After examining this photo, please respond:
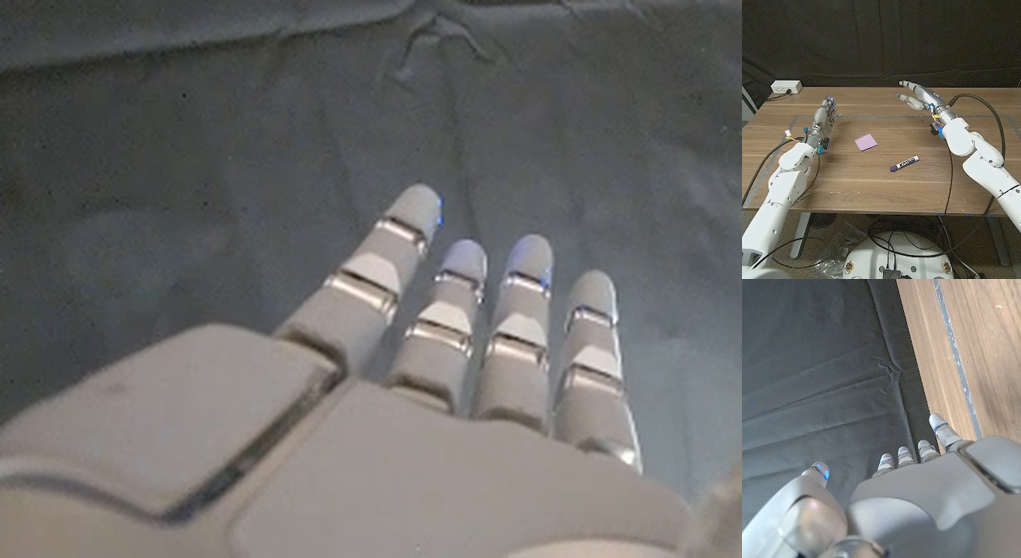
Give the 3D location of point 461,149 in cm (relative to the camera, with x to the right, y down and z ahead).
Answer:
(8.0, -10.4, 52.1)

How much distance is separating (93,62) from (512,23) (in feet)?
1.015

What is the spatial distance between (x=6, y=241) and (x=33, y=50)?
11.6 centimetres

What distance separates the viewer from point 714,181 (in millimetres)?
558

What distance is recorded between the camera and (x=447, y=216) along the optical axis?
52.2cm

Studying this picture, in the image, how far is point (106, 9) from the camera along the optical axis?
48.0 cm

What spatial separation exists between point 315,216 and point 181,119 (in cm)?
10.7

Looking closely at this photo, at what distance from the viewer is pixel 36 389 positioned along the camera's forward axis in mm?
493

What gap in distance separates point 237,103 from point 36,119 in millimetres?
119

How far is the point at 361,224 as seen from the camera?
1.686 ft

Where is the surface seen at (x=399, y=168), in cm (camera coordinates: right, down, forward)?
(2.8, -8.5, 51.5)

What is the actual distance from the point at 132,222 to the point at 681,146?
0.479 metres

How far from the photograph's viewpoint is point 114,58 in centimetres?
48.3

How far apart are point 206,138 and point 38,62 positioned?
0.100 meters

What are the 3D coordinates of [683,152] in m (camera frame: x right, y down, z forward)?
(0.317, -0.122, 0.552)

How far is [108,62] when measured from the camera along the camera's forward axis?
1.582 feet

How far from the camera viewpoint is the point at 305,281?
0.512 m

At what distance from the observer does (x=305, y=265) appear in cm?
51.1
